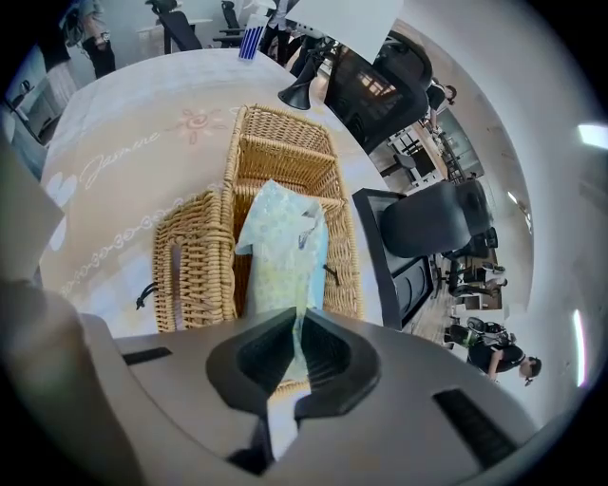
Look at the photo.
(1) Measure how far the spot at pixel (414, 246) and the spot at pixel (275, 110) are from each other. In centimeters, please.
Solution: Around 33.6 cm.
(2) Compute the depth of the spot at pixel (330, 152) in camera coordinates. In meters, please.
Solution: The spot at pixel (330, 152) sits about 0.179 m away.
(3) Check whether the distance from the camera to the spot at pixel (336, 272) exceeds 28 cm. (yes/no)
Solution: No.
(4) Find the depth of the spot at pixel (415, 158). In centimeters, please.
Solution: About 238.1 cm from the camera.
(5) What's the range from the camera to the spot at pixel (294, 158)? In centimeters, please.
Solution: I'd say 16.7 cm.
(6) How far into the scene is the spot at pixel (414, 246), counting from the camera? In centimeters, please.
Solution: Somewhere near 24.8 cm.
